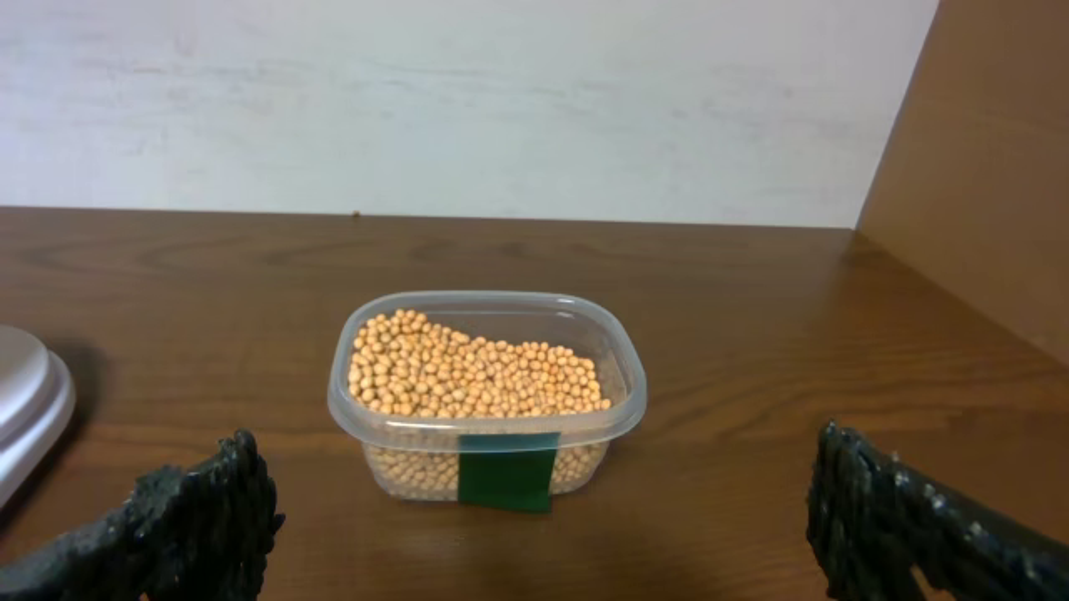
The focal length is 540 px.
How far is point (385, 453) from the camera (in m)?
0.251
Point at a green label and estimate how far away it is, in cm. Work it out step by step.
Location: (506, 473)
Opposite edges: (458, 473), (552, 473)
Size in the image = 552 − 458 = 94 px
Real size ≈ 4.6 cm
Distance from the camera = focal length × real size ÷ size in the image = 540 × 4.6 ÷ 94 = 26.4 cm
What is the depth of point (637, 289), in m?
0.511
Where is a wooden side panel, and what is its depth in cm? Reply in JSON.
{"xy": [987, 167], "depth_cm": 53.1}
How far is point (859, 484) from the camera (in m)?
0.077
